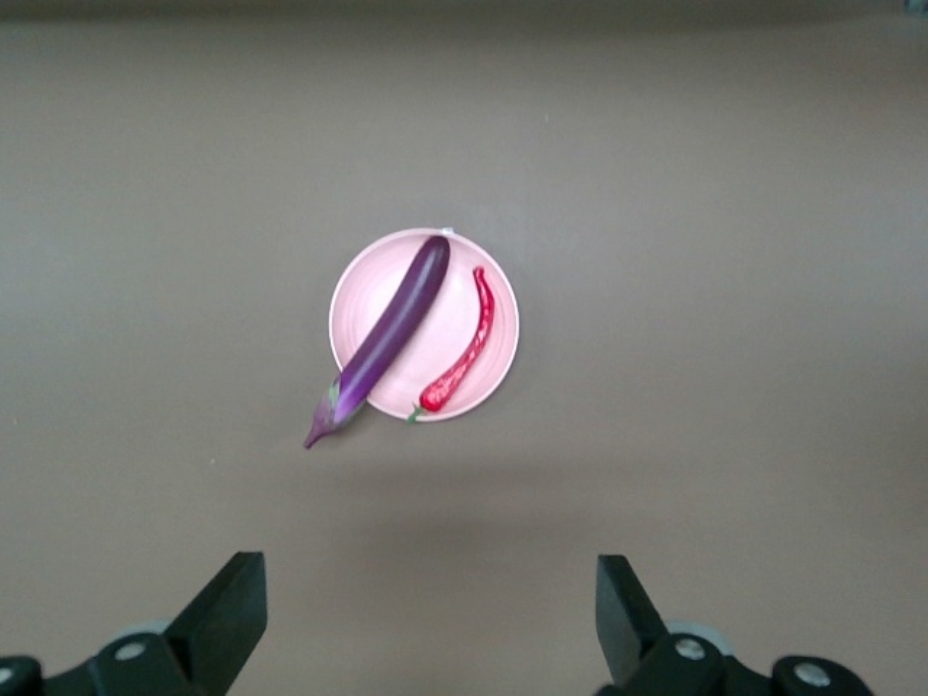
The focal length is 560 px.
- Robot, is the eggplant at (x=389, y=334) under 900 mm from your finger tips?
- Yep.
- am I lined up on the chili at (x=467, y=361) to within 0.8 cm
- Nope.
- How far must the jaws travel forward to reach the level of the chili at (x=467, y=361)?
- 43.0 cm.
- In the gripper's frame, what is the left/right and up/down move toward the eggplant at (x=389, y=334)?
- 7.0 cm left / 4.7 cm up.
